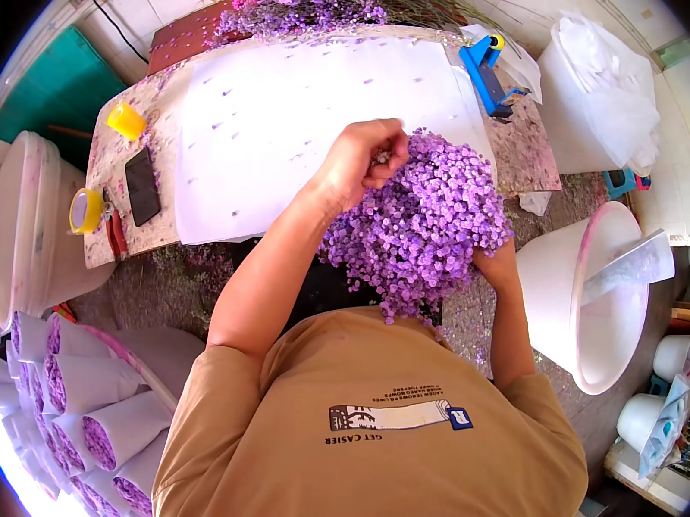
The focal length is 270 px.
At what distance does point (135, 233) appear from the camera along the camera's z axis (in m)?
0.426

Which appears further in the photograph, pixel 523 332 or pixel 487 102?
pixel 487 102

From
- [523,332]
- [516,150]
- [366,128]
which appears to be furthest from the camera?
[516,150]

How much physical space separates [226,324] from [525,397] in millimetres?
409

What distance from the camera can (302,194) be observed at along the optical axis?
10.58 inches

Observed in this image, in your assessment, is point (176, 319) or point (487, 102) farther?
point (176, 319)

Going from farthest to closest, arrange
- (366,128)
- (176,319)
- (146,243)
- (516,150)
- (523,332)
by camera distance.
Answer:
(176,319), (516,150), (146,243), (523,332), (366,128)

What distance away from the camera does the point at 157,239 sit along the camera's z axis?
0.430 meters

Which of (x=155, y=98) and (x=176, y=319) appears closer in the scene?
(x=155, y=98)

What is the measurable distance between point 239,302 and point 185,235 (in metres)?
0.253

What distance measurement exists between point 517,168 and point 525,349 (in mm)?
396

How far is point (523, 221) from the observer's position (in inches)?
46.21

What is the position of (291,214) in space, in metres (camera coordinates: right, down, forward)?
(-0.056, -0.046, 0.273)

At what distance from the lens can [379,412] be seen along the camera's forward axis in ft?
0.722

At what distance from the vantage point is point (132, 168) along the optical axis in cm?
133.1

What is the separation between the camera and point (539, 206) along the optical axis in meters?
1.126

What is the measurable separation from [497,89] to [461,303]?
3.001 feet

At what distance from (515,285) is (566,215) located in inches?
57.74

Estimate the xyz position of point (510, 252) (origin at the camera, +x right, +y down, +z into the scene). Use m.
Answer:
(0.242, -0.010, 0.335)

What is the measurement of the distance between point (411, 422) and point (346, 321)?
7.43 inches

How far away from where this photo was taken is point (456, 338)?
1124 millimetres

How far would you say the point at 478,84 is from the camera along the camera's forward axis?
472mm

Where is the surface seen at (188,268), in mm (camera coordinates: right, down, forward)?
(-673, 38, 996)
